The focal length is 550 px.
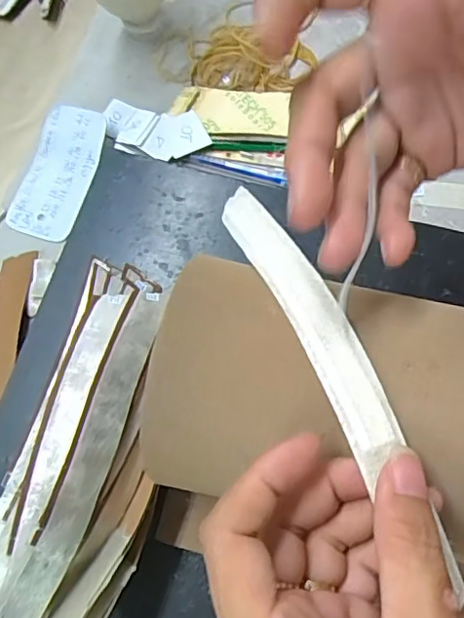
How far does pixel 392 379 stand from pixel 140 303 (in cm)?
16.4

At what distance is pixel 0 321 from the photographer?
0.38m

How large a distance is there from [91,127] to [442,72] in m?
0.30

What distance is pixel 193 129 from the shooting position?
0.41 meters

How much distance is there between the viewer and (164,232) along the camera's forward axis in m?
0.35

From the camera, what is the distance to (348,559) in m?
0.19

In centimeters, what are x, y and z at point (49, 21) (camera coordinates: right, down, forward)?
(-15.2, -23.9, 46.8)

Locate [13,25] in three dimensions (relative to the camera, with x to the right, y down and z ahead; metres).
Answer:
(-0.182, -0.235, 0.469)

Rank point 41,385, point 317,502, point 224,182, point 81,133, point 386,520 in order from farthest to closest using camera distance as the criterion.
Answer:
point 81,133, point 224,182, point 41,385, point 317,502, point 386,520

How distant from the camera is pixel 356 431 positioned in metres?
0.18

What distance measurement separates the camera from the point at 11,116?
448mm

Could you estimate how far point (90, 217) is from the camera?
35.7 centimetres

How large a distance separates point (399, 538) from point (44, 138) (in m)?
0.39

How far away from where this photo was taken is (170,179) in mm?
364

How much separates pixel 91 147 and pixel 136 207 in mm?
90

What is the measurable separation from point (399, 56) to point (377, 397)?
0.363 feet

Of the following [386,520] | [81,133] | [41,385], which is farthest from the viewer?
[81,133]

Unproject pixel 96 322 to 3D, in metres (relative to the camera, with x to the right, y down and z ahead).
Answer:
(-0.075, 0.007, 0.305)

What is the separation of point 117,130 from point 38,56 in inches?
4.17

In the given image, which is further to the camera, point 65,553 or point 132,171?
point 132,171

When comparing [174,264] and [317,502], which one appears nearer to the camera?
[317,502]

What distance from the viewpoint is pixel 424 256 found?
1.097 ft

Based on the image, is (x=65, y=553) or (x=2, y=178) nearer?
(x=65, y=553)
